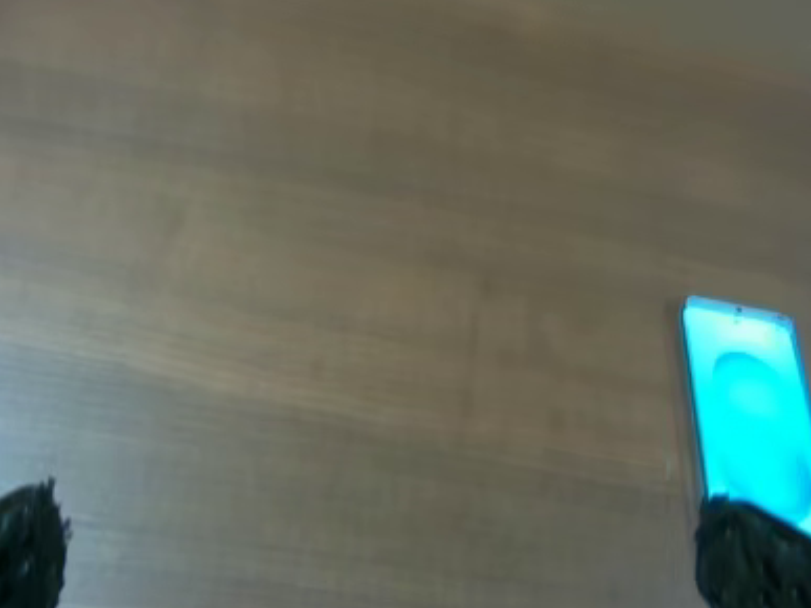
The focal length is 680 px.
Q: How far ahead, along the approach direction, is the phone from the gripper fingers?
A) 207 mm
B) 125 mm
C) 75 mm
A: A) 207 mm
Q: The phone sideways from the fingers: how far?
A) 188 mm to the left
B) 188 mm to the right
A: B) 188 mm to the right
